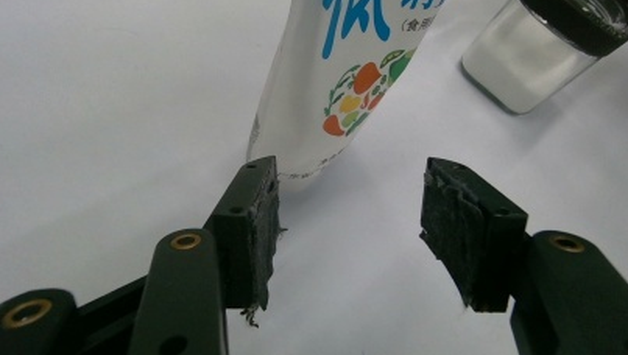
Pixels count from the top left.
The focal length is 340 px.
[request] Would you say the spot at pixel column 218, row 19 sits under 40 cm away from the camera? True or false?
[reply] true
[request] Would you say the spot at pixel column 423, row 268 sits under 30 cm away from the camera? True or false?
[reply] true
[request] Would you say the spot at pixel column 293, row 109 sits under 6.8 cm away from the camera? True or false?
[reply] false
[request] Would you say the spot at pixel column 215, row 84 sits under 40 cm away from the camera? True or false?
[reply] true
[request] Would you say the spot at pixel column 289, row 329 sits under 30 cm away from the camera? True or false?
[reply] true
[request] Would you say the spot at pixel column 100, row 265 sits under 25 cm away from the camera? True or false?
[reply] true
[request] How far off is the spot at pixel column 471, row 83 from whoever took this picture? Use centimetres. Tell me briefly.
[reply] Around 27.7 cm.
